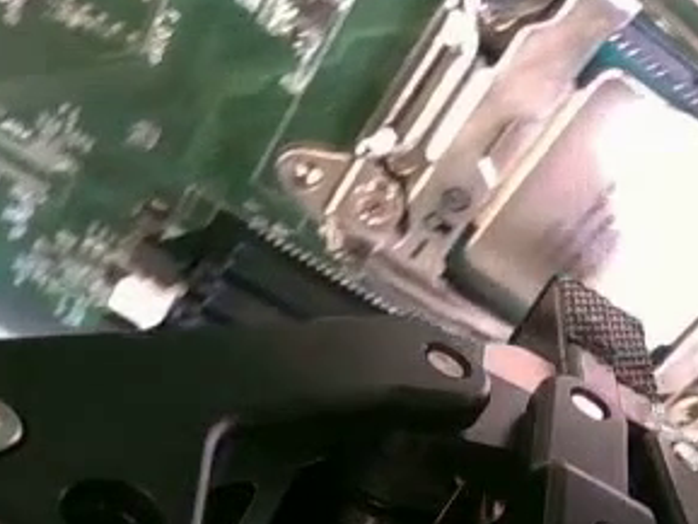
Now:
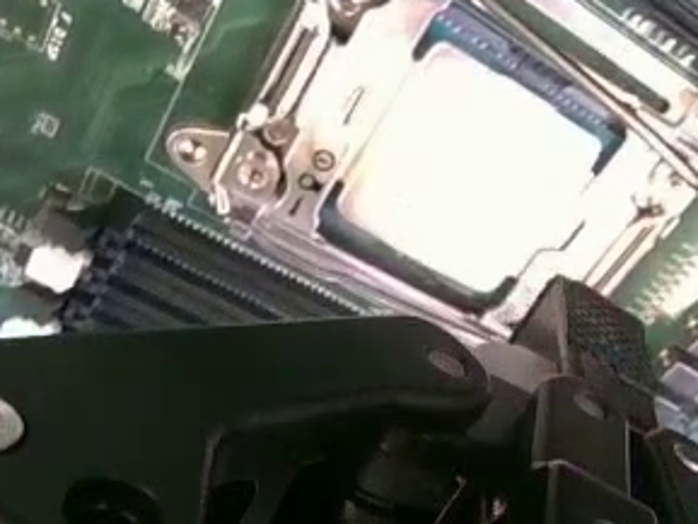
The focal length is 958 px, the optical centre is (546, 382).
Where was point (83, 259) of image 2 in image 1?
[176, 291]
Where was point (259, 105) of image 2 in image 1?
[386, 129]
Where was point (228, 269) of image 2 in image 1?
[334, 306]
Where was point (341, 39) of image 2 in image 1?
[490, 59]
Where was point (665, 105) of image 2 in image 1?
out of view
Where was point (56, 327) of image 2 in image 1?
hidden
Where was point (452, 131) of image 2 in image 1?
[613, 175]
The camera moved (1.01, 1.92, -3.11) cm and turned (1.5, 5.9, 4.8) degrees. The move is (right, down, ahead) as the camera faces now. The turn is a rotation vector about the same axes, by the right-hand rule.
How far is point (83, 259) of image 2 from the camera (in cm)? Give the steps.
Match in image 1: (176, 291)
Lens distortion: small
Without the rotation = (176, 291) rotated by (-1.5, -5.9, -4.8) degrees = (53, 349)
Parallax in y = 349 − 259 = 90 px
Pixels from centre = 349 − 382 = -33 px
Depth = (focal length × move down − pixels from centre × move ahead) ÷ parallax = (958 × 1.92 − (-33) × (-3.11)) ÷ 90 = (1839.36 − 102.63) ÷ 90 = 1736.73 ÷ 90 = 19.3 cm
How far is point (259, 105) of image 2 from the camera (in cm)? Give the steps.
Match in image 1: (386, 129)
Lens distortion: small
Without the rotation = (386, 129) rotated by (-1.5, -5.9, -4.8) degrees = (264, 169)
Parallax in y = 169 − 105 = 64 px
Pixels from centre = 169 − 382 = -213 px
Depth = (focal length × move down − pixels from centre × move ahead) ÷ parallax = (958 × 1.92 − (-213) × (-3.11)) ÷ 64 = (1839.36 − 662.43) ÷ 64 = 1176.93 ÷ 64 = 18.4 cm
